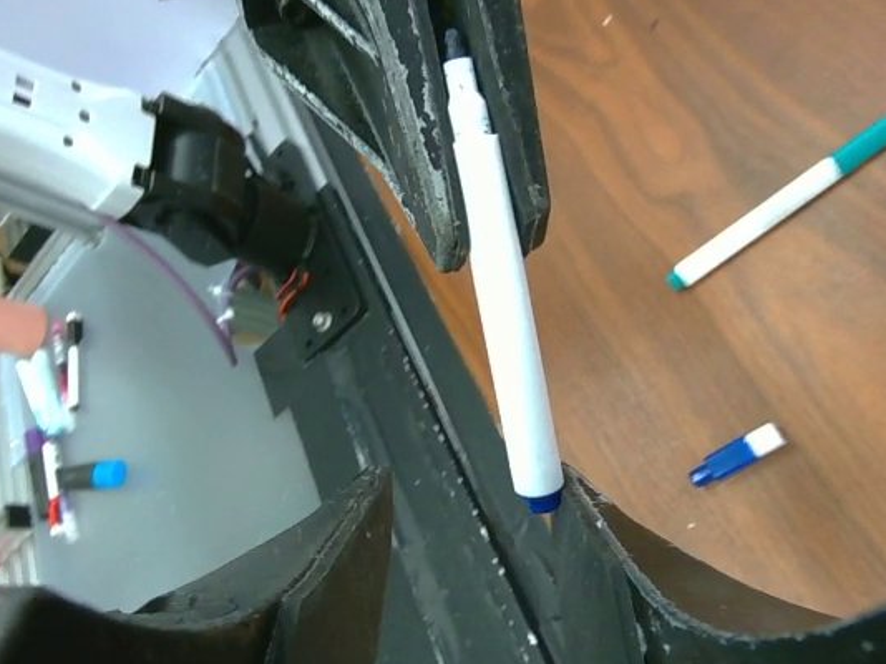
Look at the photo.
If a text caption were centered exactly between the white pen located at (496, 256) and the small blue pen cap located at (108, 475), on which side of the caption would the white pen located at (496, 256) be: right or left?
=> right
If the camera focused exactly on the small blue pen cap located at (108, 475), would the white pen located at (496, 256) be blurred because it lies in front of the focus or behind the focus?
=> in front of the focus
Sweeping your gaze from the left side of the picture, which of the white pen located at (496, 256) or the small blue pen cap located at (108, 475) would you notice earlier?
=> the small blue pen cap
Assuming identical actual sizes, which would cover more pixels: the white pen located at (496, 256) or the small blue pen cap located at (108, 475)?
=> the white pen
